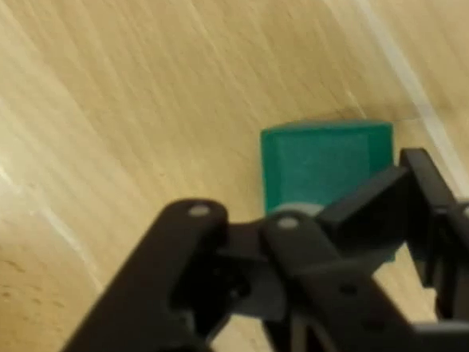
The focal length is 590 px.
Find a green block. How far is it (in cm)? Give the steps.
Position in the image: (322, 156)
Edges: (262, 169), (392, 160)
Span in the image = sqrt((392 - 262)^2 + (169 - 160)^2) = 130 px
Actual span: about 3.8 cm
Distance from the camera = focal length * actual span / span in the image = 590 * 3.8 / 130 = 17.2 cm
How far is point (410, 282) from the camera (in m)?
0.096
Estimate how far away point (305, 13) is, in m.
0.190
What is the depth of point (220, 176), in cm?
19.8
